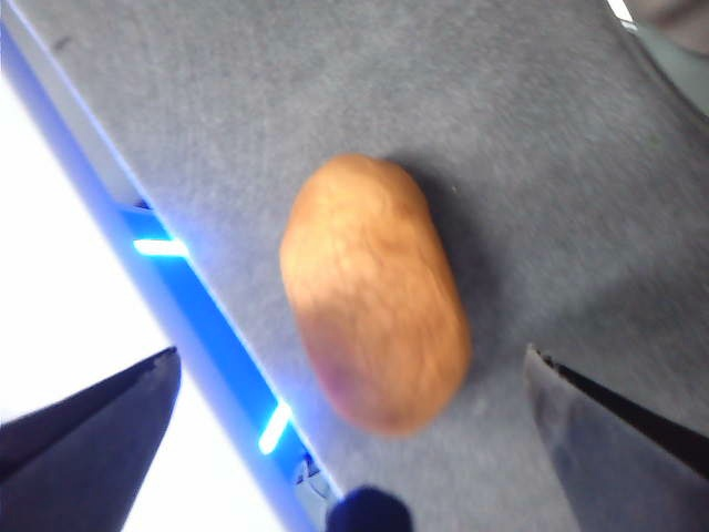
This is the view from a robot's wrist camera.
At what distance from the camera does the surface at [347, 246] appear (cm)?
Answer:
15.4
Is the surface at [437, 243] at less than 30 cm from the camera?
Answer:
yes
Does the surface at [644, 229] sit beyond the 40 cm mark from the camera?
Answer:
no
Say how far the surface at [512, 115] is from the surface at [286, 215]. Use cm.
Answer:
9.3
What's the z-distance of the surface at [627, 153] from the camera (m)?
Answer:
0.182
